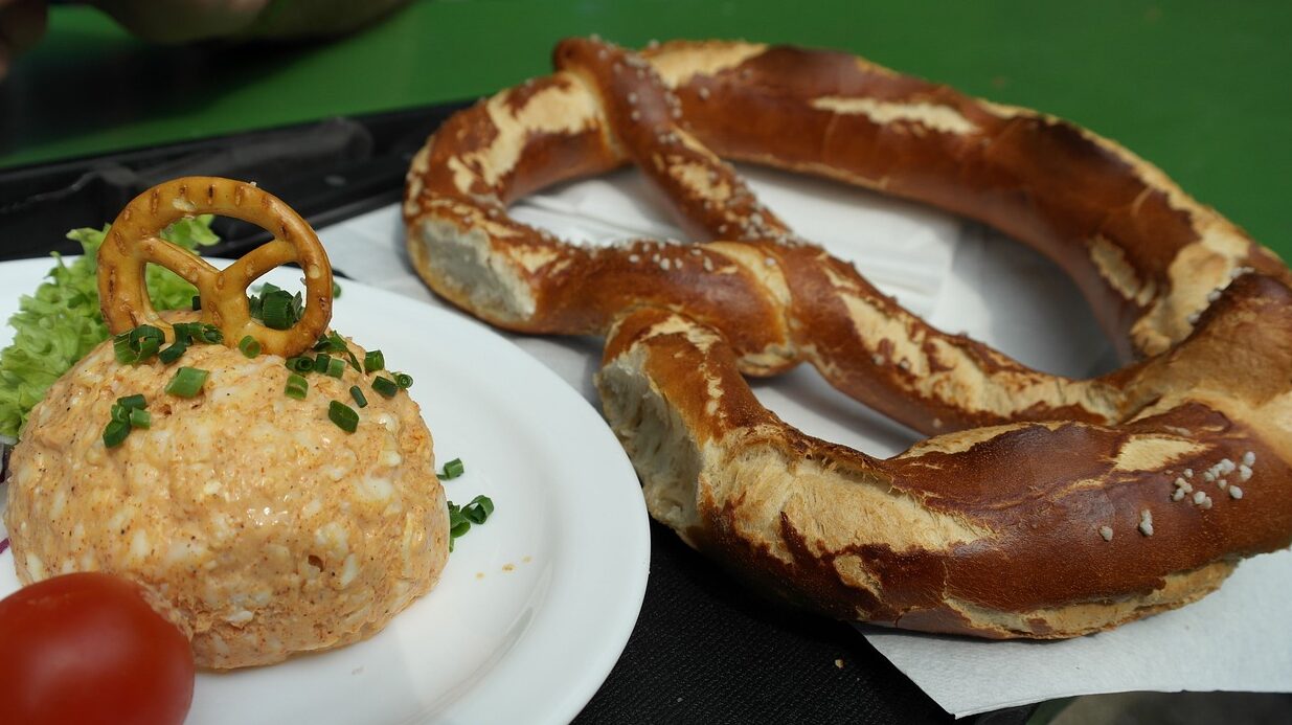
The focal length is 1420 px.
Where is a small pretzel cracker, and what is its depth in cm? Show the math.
Location: (202, 274)
Edge pixels: (104, 243), (331, 281)
Apparent size = √((331 − 104)² + (281 − 243)²) = 230 px
True size ≈ 4.6 cm
Distance = focal length × true size ÷ apparent size = 1420 × 4.6 ÷ 230 = 28.4 cm
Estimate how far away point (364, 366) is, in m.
0.301
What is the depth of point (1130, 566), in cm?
30.9
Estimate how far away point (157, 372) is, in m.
0.279
